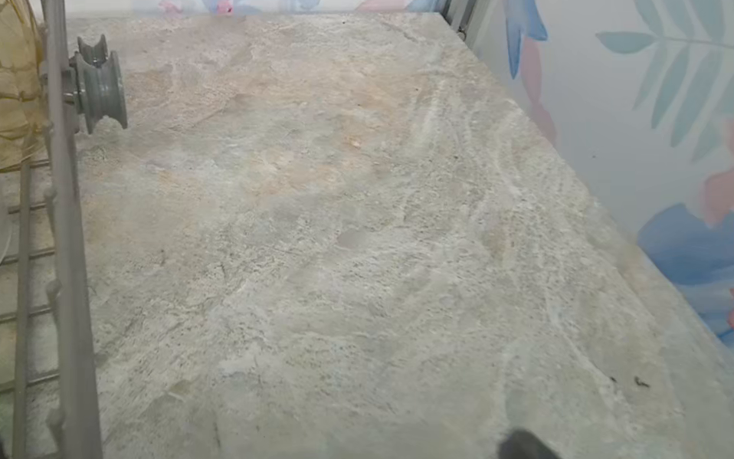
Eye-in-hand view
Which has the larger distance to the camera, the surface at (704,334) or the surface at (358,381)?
The surface at (704,334).

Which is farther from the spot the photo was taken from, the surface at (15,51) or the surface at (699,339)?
The surface at (699,339).

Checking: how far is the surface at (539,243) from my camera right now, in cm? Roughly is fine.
30cm.

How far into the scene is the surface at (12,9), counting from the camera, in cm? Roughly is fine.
20cm.

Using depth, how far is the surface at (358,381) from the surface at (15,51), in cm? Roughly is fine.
21cm.

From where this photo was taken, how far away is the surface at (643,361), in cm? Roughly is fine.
27cm.

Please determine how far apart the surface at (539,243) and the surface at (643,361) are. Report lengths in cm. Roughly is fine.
6cm.

